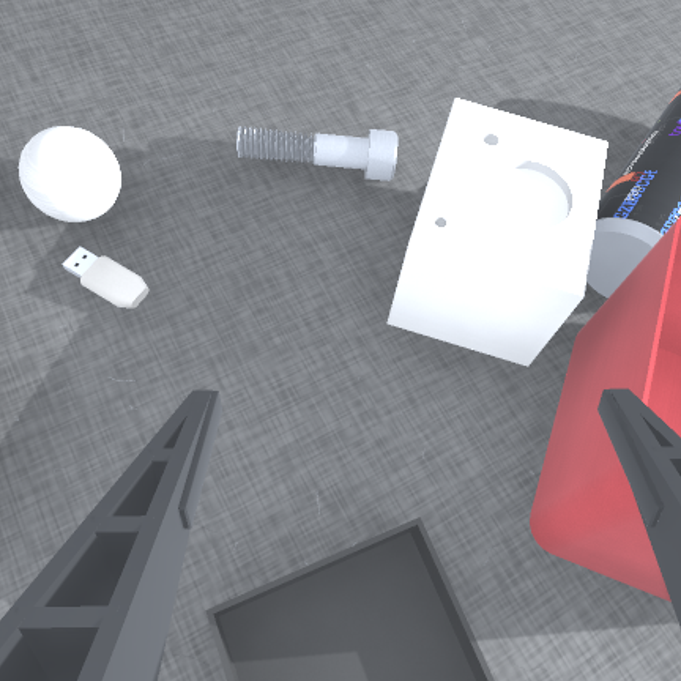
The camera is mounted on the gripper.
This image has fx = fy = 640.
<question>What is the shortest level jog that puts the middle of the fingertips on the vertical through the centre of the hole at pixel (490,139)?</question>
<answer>15.4 cm</answer>
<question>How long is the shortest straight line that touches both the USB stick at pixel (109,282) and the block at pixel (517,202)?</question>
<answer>11.1 cm</answer>
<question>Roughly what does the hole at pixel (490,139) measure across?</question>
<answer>0.7 cm</answer>
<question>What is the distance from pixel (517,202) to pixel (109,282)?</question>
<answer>18.3 cm</answer>
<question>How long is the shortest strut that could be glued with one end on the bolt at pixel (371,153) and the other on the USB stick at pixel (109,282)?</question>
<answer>8.1 cm</answer>
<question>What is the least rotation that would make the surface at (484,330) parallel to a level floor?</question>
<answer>90°</answer>
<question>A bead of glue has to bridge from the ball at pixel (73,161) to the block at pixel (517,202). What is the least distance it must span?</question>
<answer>13.8 cm</answer>
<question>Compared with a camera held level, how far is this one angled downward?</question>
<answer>64°</answer>
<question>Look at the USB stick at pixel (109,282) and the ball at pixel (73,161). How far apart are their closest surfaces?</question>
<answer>1.2 cm</answer>
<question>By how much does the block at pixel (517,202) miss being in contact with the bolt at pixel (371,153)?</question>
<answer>1.9 cm</answer>
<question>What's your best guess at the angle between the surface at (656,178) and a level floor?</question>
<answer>25°</answer>
